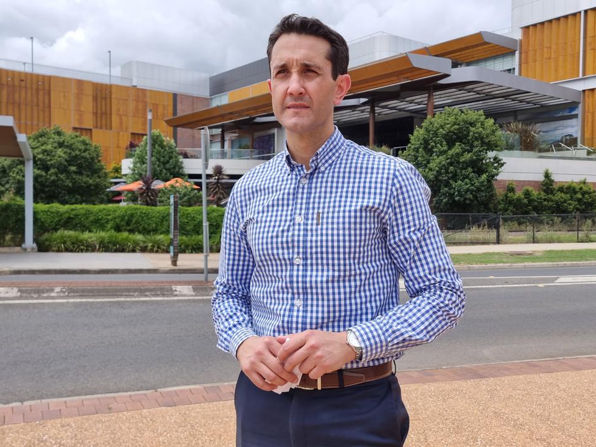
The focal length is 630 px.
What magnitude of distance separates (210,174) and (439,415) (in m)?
48.0

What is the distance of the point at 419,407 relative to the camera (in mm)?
4739

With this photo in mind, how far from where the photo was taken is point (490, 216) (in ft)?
89.3

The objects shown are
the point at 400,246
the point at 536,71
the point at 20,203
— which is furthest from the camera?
the point at 536,71

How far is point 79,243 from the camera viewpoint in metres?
20.8

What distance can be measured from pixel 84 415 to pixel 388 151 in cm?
3232

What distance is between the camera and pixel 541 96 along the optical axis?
137 ft

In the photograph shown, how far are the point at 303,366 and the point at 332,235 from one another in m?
0.42

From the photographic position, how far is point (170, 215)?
21451 millimetres

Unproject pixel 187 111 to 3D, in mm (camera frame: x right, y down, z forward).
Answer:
(-13746, -13912, 78458)

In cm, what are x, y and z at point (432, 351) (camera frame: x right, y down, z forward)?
(157, 149, 729)

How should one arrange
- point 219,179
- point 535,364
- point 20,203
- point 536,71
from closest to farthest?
point 535,364 → point 20,203 → point 219,179 → point 536,71

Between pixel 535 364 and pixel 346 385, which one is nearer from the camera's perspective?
pixel 346 385

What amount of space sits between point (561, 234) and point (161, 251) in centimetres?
1761

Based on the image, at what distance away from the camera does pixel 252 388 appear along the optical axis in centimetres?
203

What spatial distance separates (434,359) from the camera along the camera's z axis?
271 inches

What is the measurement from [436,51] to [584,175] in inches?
528

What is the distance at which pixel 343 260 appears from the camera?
1890 millimetres

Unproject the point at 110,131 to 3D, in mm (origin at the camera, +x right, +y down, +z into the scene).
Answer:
(-20899, -10300, 70835)

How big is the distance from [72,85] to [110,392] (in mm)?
68139

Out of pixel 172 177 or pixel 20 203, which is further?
pixel 172 177

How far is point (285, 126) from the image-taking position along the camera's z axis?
6.75 ft
